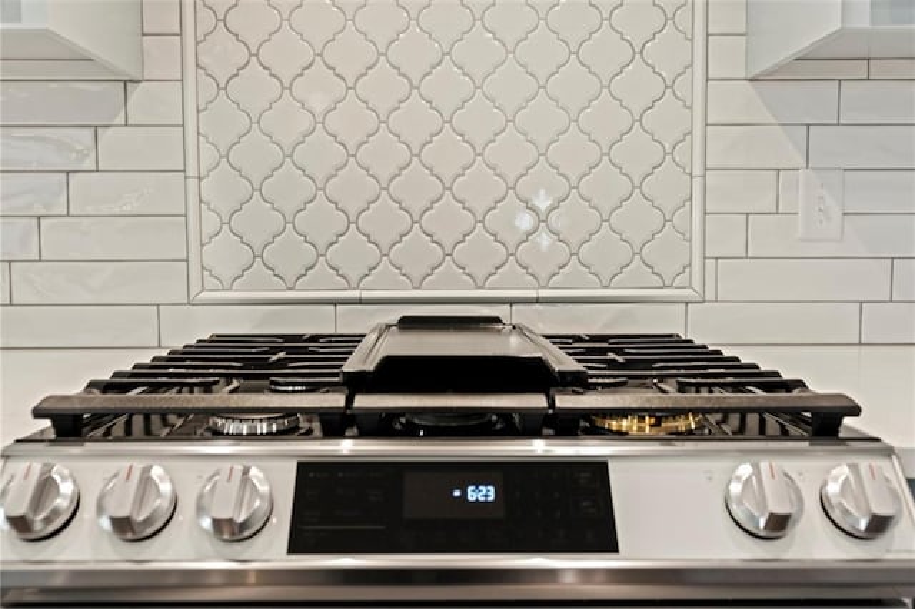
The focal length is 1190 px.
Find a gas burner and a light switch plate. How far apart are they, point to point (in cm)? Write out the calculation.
Gas burner: pixel (449, 423), depth ≈ 119.6 cm
Light switch plate: pixel (821, 205), depth ≈ 180.8 cm
Difference across the image ≈ 62.3 cm
Depth difference = 180.8 - 119.6 = 61.2 cm
Straight-line distance = sqrt(difference across the image^2 + depth difference^2) = sqrt(62.3^2 + 61.2^2) = 87.3 cm
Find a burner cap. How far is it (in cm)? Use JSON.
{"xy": [648, 423], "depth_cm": 119.7}
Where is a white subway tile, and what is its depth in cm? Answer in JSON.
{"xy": [99, 282], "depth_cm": 179.3}
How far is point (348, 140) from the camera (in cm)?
179.2
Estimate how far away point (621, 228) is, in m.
1.810
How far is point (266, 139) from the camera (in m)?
1.786
